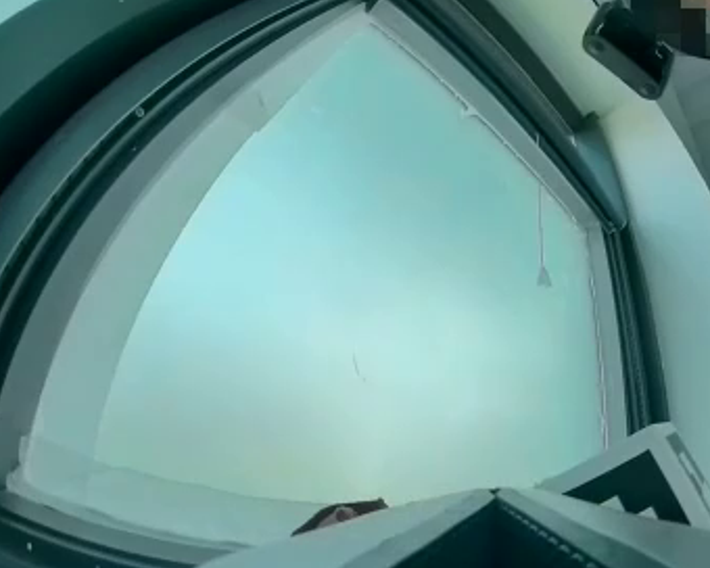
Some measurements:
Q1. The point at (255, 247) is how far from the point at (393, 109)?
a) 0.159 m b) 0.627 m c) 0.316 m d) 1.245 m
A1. c)

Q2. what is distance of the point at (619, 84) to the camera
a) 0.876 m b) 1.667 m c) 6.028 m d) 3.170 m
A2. a)

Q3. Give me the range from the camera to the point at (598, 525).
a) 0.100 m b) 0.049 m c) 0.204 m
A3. b)

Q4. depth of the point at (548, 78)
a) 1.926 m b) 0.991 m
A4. b)

